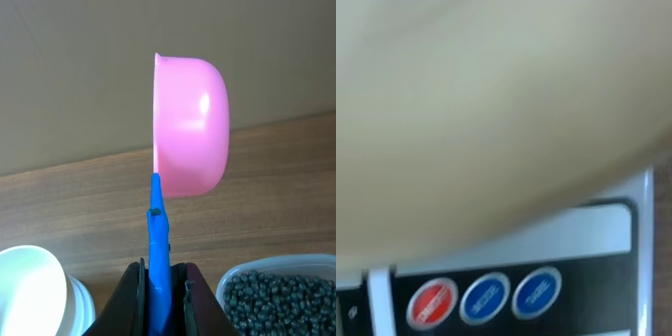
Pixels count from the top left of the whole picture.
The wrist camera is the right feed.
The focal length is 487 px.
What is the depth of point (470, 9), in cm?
10.5
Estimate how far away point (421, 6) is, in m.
0.107
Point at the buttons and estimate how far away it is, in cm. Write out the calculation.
Location: (485, 297)
Endpoints: (463, 320), (505, 278)
Apparent size = √((505 − 463)² + (320 − 278)²) = 59 px
Actual size ≈ 1.6 cm
Depth = focal length × actual size / apparent size = 487 × 1.6 / 59 = 13.2 cm
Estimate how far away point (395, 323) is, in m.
0.131
